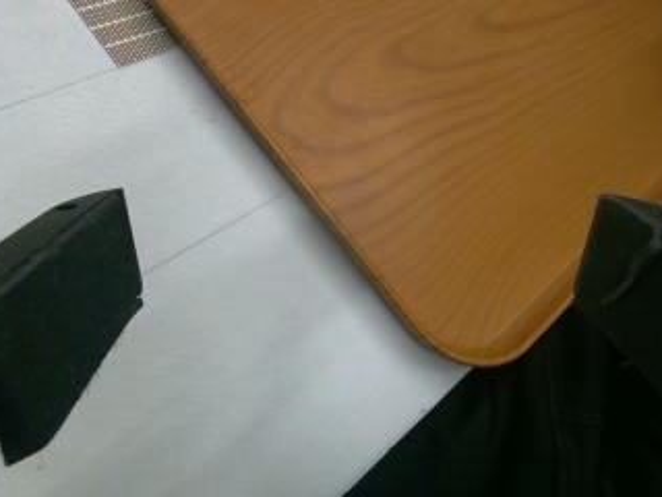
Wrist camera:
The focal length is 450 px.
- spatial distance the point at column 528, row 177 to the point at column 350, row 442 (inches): 6
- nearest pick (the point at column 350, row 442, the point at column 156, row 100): point at column 350, row 442
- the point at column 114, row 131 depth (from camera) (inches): 7
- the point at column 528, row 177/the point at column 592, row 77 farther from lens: point at column 592, row 77
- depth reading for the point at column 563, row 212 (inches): 9
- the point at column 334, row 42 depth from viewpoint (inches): 9
